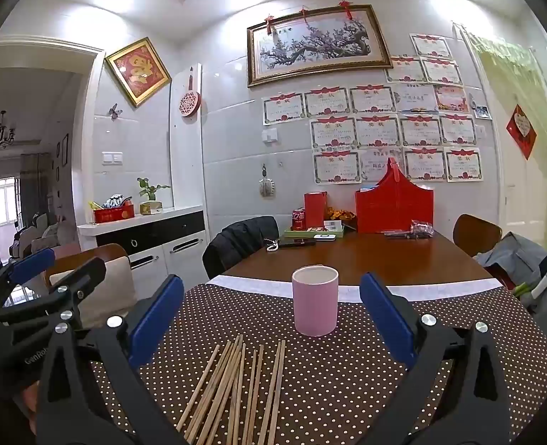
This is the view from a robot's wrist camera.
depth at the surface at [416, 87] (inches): 36
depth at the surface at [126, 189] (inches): 51
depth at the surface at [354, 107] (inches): 43
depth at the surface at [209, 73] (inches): 55
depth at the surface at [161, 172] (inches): 62
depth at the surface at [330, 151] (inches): 48
